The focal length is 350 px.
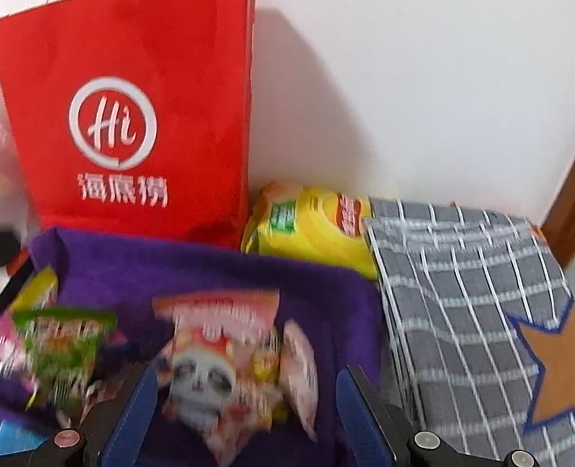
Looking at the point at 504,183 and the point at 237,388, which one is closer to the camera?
the point at 237,388

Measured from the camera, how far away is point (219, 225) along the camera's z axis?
315 mm

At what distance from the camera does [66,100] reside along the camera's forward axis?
0.235 m

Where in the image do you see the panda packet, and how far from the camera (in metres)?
[205, 376], 0.170 metres

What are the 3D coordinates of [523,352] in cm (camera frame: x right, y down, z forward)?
(24.3, 10.8, 27.9)

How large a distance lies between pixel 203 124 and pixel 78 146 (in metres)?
0.120

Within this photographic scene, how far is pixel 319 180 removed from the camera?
0.418m

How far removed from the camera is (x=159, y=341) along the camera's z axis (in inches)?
10.48

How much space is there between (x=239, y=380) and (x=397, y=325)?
136 mm

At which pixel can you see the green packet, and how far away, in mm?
(63, 348), 162 mm

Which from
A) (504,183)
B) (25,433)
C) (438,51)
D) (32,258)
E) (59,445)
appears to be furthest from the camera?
(504,183)

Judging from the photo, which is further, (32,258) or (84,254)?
(84,254)

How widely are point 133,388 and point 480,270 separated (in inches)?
14.21

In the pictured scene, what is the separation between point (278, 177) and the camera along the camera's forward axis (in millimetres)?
414

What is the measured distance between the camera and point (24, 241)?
0.324 meters

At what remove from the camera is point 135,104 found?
0.243m

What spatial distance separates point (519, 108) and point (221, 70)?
35.7cm

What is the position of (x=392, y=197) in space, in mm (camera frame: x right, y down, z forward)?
(134, -48, 432)

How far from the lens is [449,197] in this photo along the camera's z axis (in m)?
0.432
